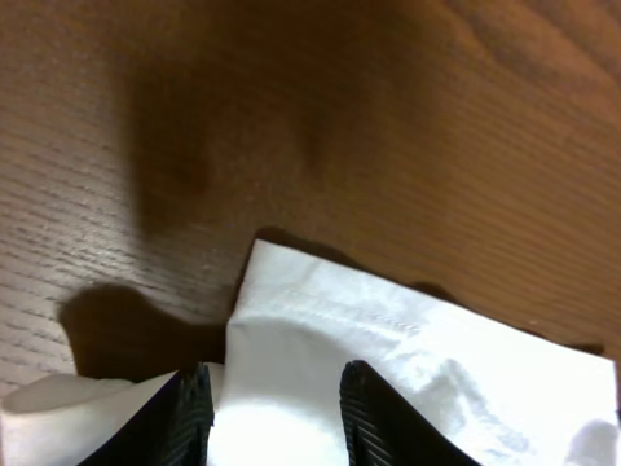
spatial distance the surface at (480, 159) to the surface at (277, 67): 3.1 inches.
the surface at (277, 67) distance from viewpoint: 5.0 inches.
the surface at (480, 159) z-depth: 6.1 inches.
the surface at (400, 93) ↔ the surface at (454, 44) distance: 1.0 inches.
farther from camera (the surface at (58, 105) vs the surface at (454, 44)): The surface at (454, 44).
